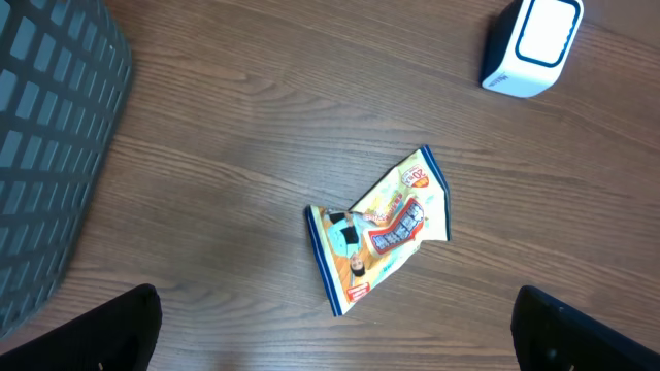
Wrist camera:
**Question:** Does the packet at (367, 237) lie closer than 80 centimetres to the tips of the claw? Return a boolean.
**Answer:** true

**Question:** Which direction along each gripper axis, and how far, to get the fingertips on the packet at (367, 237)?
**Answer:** right 4.5 centimetres, down 17.1 centimetres and forward 28.0 centimetres

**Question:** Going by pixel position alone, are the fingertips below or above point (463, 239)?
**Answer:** below

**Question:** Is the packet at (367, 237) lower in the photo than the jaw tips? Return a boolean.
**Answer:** false

